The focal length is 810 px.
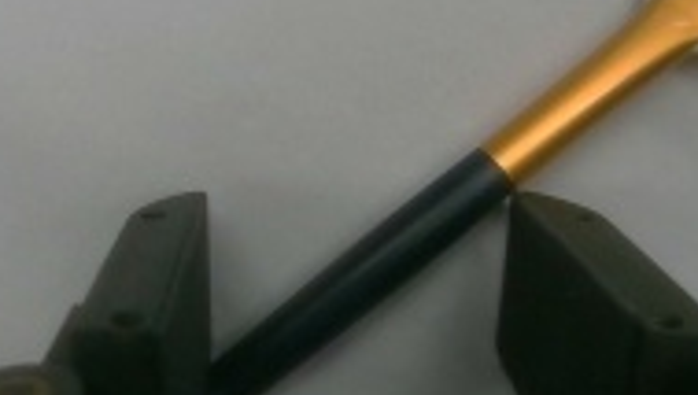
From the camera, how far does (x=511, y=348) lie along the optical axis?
91 millimetres

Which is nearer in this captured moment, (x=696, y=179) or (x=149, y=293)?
(x=149, y=293)

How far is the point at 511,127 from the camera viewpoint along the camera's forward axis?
0.368 ft

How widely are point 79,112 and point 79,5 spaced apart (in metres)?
0.015

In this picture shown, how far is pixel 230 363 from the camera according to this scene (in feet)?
0.369

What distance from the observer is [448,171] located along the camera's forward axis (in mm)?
113

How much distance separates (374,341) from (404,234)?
16 mm

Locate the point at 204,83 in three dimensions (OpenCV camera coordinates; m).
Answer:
(-0.020, -0.016, 0.112)

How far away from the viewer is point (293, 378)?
0.115 metres

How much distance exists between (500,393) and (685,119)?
46mm

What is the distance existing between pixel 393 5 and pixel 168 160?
38 millimetres

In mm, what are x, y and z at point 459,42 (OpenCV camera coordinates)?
(15, -22, 114)

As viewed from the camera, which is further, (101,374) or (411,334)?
(411,334)

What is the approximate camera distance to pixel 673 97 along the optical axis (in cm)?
11.5

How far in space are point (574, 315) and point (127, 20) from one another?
0.237ft

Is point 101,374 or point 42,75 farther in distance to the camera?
point 42,75

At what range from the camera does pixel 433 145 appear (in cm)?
11.4

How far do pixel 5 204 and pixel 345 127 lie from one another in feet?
0.164

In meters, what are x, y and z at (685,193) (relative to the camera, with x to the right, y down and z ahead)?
(0.046, -0.001, 0.116)

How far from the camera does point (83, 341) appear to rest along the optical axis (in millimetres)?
68

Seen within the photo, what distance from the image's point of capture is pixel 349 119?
4.46 inches
